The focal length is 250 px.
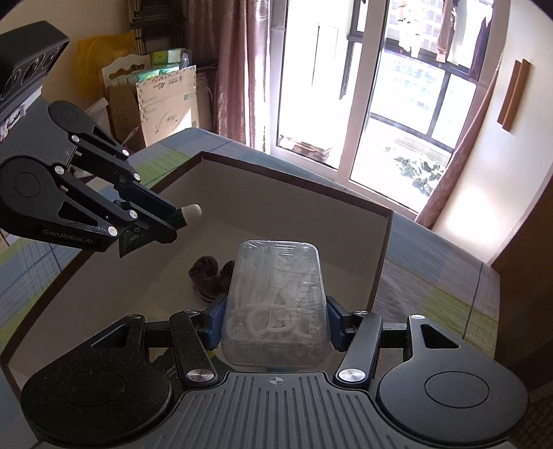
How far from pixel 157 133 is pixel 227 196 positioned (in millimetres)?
1001

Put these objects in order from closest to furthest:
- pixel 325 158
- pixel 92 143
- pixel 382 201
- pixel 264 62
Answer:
pixel 92 143, pixel 264 62, pixel 382 201, pixel 325 158

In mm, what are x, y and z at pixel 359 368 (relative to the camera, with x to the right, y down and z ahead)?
(22, 35, 61)

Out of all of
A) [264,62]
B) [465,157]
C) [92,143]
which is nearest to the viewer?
[92,143]

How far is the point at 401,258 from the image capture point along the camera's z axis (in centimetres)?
36.1

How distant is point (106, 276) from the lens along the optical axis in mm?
228

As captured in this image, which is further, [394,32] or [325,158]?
[325,158]

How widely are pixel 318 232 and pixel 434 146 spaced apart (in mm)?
1512

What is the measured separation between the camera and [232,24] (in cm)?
104.3

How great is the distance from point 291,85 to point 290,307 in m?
1.835

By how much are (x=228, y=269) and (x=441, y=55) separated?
1.808 meters

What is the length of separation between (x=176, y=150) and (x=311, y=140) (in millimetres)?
1482

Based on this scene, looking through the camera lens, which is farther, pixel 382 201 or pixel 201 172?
pixel 382 201

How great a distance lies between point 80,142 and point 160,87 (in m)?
1.097

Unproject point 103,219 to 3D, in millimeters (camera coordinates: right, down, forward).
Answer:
(-105, -12, 132)

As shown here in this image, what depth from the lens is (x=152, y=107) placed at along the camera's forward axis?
974mm

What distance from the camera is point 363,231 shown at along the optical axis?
0.281 m

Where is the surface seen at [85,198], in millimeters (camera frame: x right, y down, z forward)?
(-116, -25, 125)

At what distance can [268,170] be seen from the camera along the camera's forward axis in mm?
292

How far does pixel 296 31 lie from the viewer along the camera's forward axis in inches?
51.86

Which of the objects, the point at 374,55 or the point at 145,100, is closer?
the point at 145,100

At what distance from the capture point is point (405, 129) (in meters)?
1.400

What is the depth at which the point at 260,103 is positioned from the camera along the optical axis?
147.8cm
